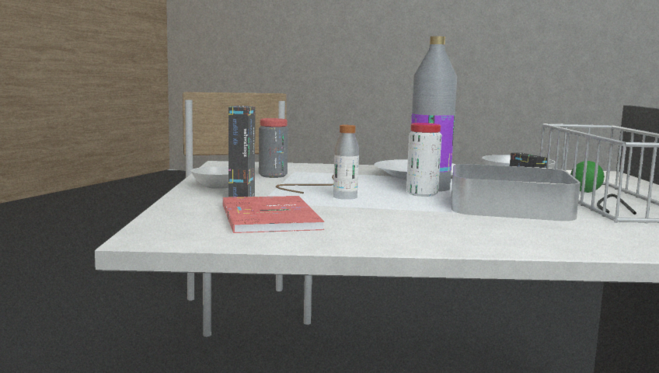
Q: What is the distance between the book at (270, 214) and the jar at (273, 148), measured point to point?
A: 421 millimeters
Q: camera to the jar at (273, 148) distance pls
A: 1385 millimeters
Q: From where this photo was taken, how far away is the surface at (528, 189)?
A: 1059 millimeters
Q: need distance the surface at (542, 174) to the surface at (535, 157)
A: 111 millimeters
Q: Between the surface at (542, 174) and the surface at (266, 217), which is nearer the lens?
A: The surface at (266, 217)
Q: closer one? the surface at (535, 157) / the book at (270, 214)
A: The book at (270, 214)
Q: Let me know the depth of the surface at (623, 158).
A: 1038 millimeters
Q: What's the distance from my viewpoint to the surface at (208, 39)?
A: 5540 millimeters
